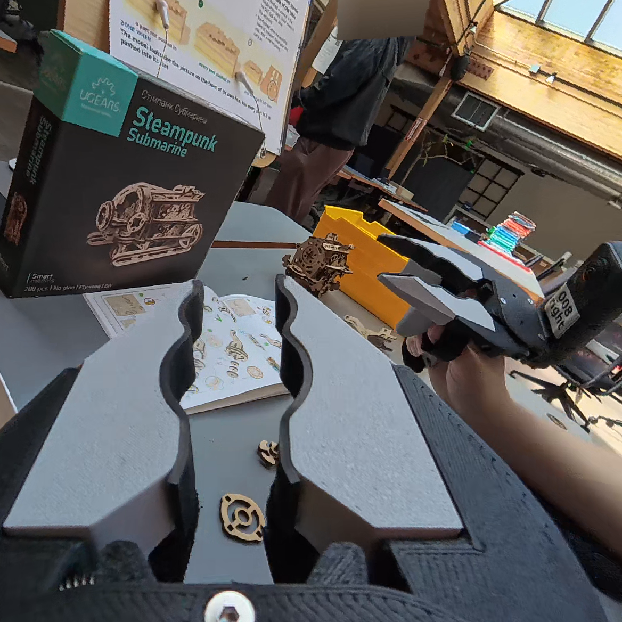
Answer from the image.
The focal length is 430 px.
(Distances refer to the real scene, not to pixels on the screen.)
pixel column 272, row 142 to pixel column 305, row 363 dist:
53.4 centimetres
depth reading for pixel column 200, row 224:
39.3 centimetres
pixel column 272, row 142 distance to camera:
57.3 centimetres
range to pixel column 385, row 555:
6.4 centimetres
